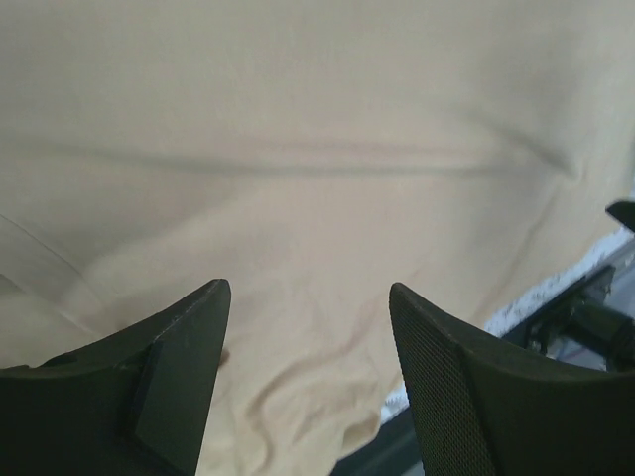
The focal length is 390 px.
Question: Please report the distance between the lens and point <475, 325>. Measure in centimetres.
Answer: About 39.4 cm.

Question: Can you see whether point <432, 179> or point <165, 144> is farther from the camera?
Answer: Point <432, 179>.

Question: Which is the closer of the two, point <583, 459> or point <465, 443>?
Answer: Point <583, 459>.

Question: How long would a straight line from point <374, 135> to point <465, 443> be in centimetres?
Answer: About 17.9 cm.

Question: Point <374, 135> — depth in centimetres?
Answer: About 22.2 cm.

